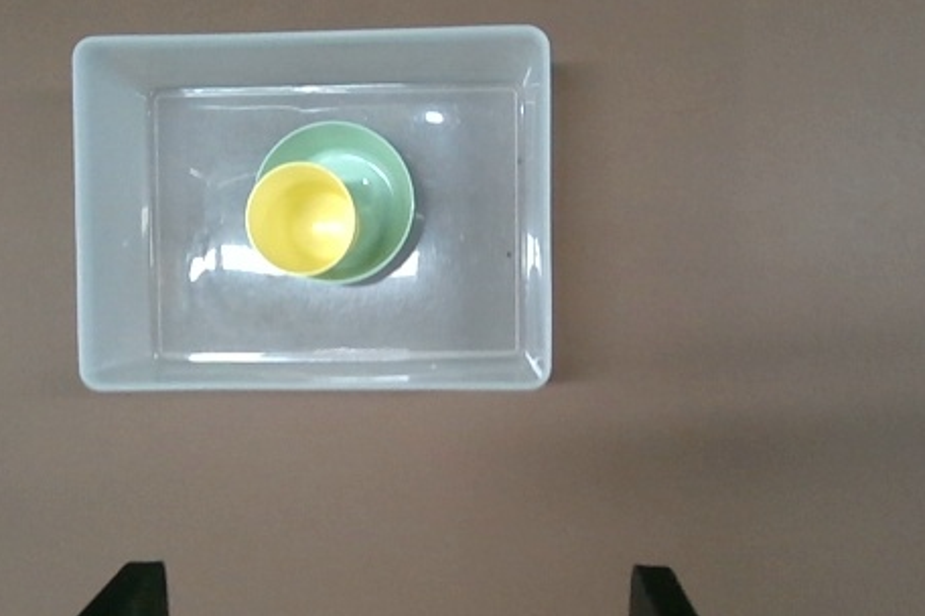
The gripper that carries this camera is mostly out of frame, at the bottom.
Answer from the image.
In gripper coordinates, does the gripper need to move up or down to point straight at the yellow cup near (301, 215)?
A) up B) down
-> A)
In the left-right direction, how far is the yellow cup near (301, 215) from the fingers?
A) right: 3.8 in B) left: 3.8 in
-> B)
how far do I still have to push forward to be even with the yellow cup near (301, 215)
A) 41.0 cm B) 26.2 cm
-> A)
